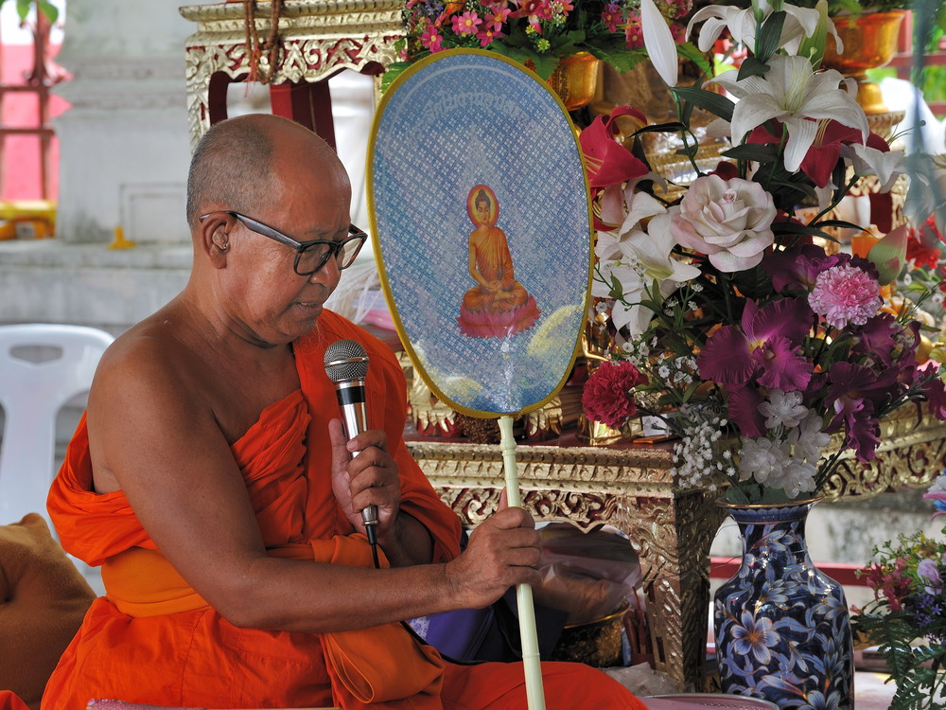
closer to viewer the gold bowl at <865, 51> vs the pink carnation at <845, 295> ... pink carnation
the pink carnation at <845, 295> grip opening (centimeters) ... 7.8
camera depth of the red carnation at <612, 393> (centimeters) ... 201.9
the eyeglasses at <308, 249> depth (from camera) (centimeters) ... 177.9
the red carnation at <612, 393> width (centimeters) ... 7.3
